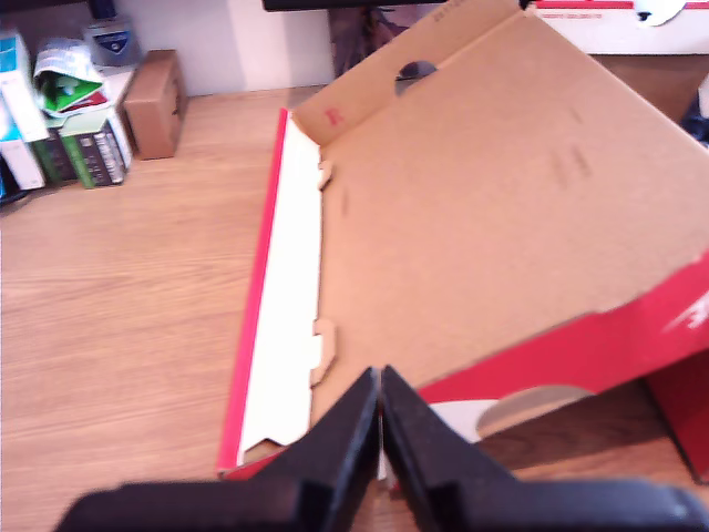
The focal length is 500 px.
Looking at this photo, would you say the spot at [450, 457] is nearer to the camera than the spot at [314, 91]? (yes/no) Yes.
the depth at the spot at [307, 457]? Roughly 0.086 metres.
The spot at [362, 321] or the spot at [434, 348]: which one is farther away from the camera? The spot at [362, 321].
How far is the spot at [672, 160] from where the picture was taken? Roughly 0.209 metres.
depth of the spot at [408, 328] Roughly 0.239 metres.
